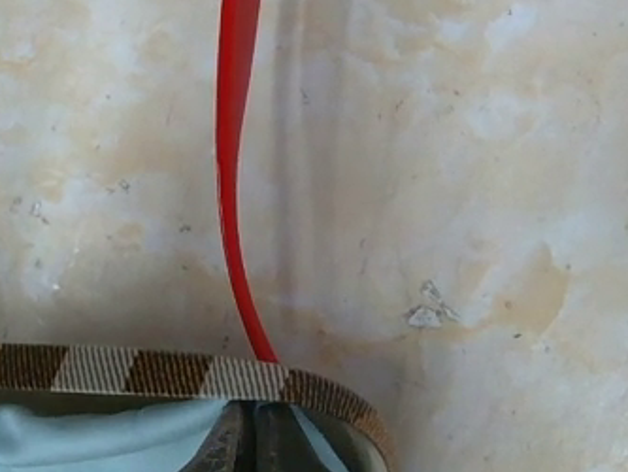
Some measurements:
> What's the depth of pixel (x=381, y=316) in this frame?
187 millimetres.
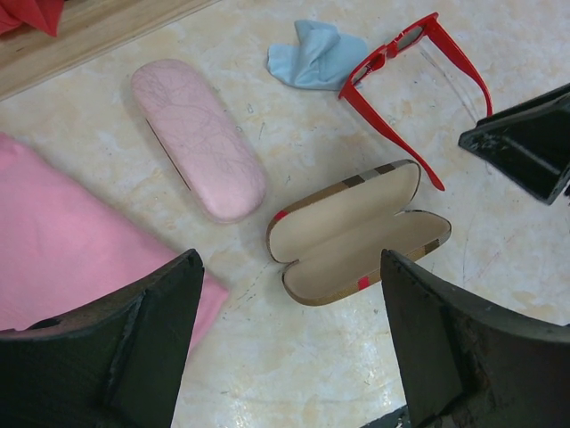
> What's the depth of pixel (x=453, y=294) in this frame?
95 millimetres.
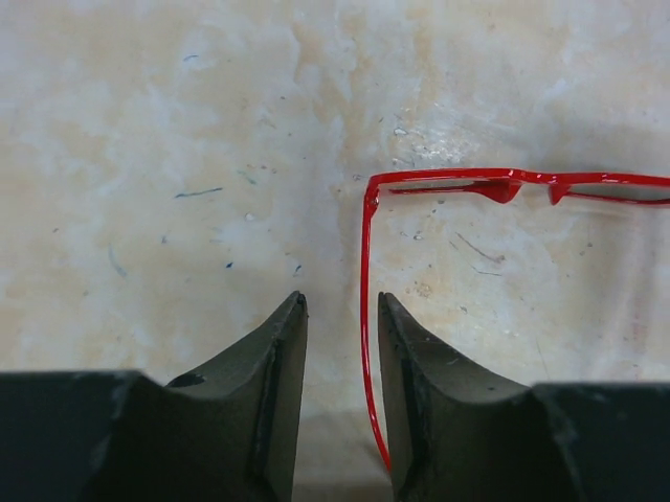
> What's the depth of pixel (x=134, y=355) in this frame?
208 millimetres.
